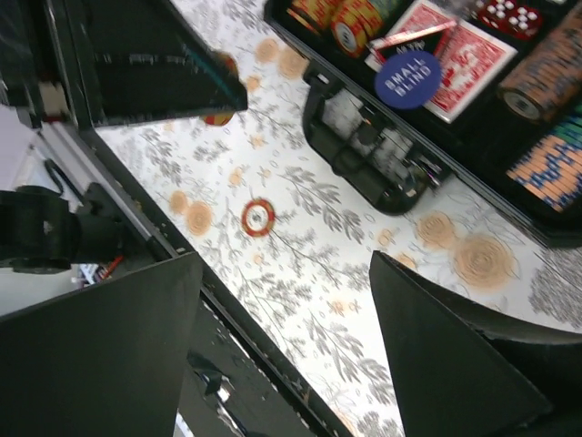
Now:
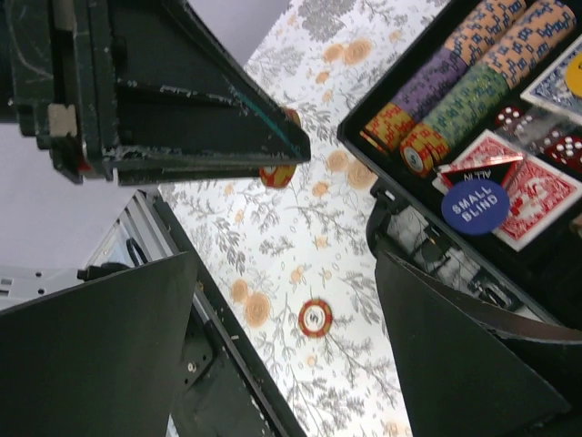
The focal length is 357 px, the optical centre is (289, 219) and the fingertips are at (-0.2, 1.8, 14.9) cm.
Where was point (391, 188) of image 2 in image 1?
[323, 69]
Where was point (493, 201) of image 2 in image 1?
[426, 73]
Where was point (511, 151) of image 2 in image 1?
[444, 18]
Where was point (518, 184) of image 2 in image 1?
[450, 53]
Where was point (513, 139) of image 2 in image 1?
[446, 4]
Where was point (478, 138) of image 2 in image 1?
[411, 7]
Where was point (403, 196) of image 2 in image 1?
[336, 76]
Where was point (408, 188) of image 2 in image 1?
[341, 68]
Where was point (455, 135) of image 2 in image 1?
[388, 4]
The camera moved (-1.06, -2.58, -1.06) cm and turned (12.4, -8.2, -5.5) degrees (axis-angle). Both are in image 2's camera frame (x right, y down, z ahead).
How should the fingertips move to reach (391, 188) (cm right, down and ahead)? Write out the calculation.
Match in image 1: (323, 69)
Lens distortion: small
With the camera's turn undone = (323, 69) rotated by (-12.4, 8.2, 5.5) degrees = (382, 157)
Parallax in y = 157 − 188 = -31 px
Pixels from centre = 157 − 219 = -62 px
Depth = (focal length × move down − pixels from centre × move ahead) ÷ parallax = (357 × (-2.58) − (-62) × (-1.06)) ÷ (-31) = (-921.06 − 65.72) ÷ (-31) = -986.78 ÷ (-31) = 31.8 cm
Right of the camera = (x − centre x) × depth ÷ focal length = (391 − 289) × 31.8 ÷ 357 = 9.1 cm
Down from the camera = (y − centre y) × depth ÷ focal length = (188 − 219) × 31.8 ÷ 357 = -2.8 cm
Offset = (right, down, depth) − fingertips = (9.1, -2.8, 31.8) − (-0.2, 1.8, 14.9) = (9.3, -4.6, 16.9) cm
Is that point where the fingertips would close? no
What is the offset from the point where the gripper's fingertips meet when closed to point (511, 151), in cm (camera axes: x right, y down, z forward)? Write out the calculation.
Match in image 1: (444, 18)
Lens distortion: small
With the camera's turn undone = (444, 18) rotated by (-12.4, 8.2, 5.5) degrees = (507, 116)
Parallax in y = 116 − 151 = -35 px
Pixels from centre = 116 − 219 = -103 px
Depth = (focal length × move down − pixels from centre × move ahead) ÷ parallax = (357 × (-2.58) − (-103) × (-1.06)) ÷ (-35) = (-921.06 − 109.18) ÷ (-35) = -1030.24 ÷ (-35) = 29.4 cm
Right of the camera ≈ 18.5 cm
Down from the camera ≈ -5.7 cm
Offset = (right, down, depth) − fingertips = (18.5, -5.7, 29.4) − (-0.2, 1.8, 14.9) = (18.7, -7.5, 14.5) cm
Is that point where the fingertips would close? no
